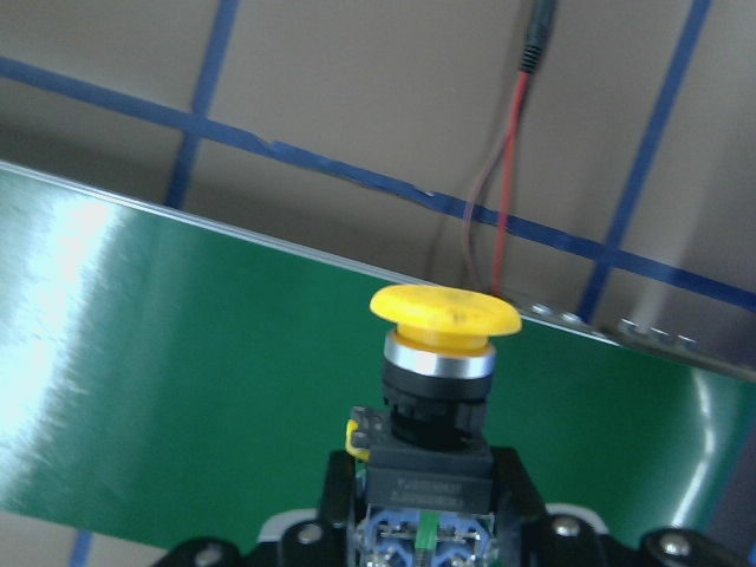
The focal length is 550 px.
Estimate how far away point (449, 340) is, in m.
0.15
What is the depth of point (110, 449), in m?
0.24
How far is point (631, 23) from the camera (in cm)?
28.9
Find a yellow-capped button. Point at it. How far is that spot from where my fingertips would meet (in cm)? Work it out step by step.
Where the fingertips would meet: pixel (420, 481), depth ≈ 16.0 cm
Yellow-capped button: pixel (437, 318), depth ≈ 14.5 cm
Ahead = object depth - fingertip depth = 14.5 - 16.0 = -1.5 cm
Right of the fingertips ≈ 0.3 cm
Down from the fingertips ≈ -4.8 cm
Distance = sqrt(ahead^2 + right^2 + down^2) = sqrt((-1.5)^2 + 0.3^2 + (-4.8)^2) = 5.0 cm
